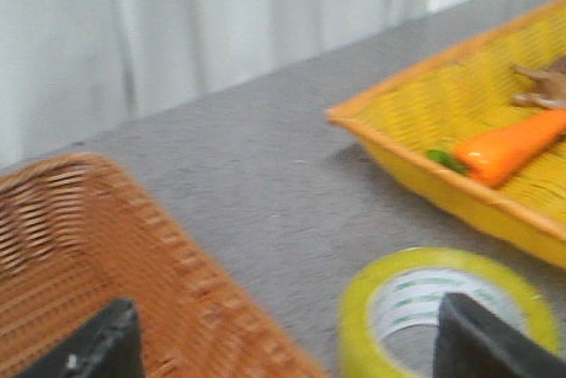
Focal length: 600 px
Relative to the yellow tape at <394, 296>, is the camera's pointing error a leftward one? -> yes
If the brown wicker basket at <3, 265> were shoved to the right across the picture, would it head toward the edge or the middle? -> the middle
